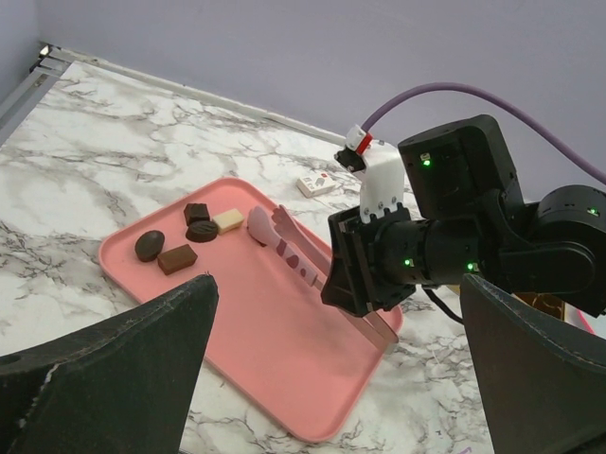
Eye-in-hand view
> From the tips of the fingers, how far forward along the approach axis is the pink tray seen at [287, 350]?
Approximately 10.4 cm.
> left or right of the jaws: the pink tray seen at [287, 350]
Left.
